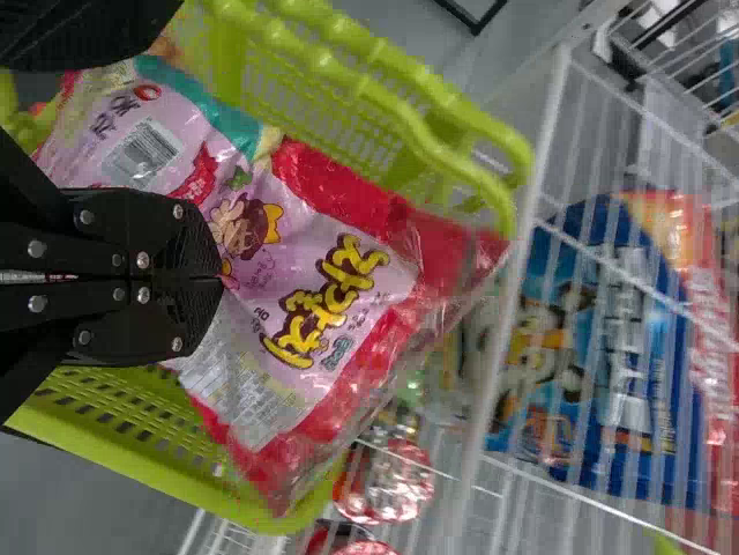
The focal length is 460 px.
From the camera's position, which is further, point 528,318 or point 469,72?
point 469,72

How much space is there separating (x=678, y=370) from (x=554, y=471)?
133mm

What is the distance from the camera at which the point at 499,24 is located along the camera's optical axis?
69.94 inches

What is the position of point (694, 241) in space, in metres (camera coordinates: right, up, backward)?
(0.285, 0.030, -0.401)

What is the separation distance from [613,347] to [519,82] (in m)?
0.25

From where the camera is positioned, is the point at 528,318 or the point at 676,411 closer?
the point at 676,411

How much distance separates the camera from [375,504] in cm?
55.1

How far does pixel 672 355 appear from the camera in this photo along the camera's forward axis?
0.37 m

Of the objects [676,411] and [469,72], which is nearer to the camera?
[676,411]

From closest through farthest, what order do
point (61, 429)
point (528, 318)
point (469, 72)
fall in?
point (61, 429) < point (528, 318) < point (469, 72)

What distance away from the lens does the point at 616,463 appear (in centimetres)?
36.7

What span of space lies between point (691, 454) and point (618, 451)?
52mm

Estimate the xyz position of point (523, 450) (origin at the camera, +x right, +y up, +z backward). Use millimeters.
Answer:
(139, -164, -422)

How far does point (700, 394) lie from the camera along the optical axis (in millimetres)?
363

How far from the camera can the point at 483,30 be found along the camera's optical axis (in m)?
1.75

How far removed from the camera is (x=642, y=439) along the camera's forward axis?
0.36 metres

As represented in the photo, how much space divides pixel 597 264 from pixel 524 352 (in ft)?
0.35

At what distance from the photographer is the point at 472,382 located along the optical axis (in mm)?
469

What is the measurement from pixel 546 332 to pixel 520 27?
1777mm

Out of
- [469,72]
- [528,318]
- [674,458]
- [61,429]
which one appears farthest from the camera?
[469,72]

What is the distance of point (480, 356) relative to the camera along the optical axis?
0.47 meters

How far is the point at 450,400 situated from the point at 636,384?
0.18 meters

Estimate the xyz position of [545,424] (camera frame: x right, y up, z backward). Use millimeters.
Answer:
(153, -135, -405)
